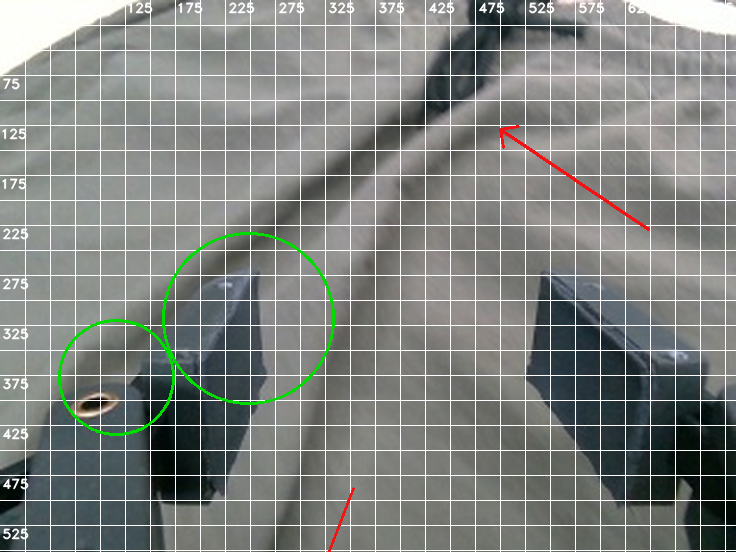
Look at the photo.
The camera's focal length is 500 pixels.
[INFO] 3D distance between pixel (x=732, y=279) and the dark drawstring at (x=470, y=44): 13cm
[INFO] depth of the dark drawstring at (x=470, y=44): 21cm
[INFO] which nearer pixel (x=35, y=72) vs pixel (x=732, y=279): Pixel (x=732, y=279)
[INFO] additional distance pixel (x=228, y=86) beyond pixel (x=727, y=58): 4cm
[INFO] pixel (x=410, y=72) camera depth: 21cm
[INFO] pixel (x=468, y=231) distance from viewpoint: 18cm
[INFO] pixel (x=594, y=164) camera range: 18cm
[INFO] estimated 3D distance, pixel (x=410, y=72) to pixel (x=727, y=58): 13cm
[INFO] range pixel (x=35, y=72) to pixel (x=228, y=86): 12cm
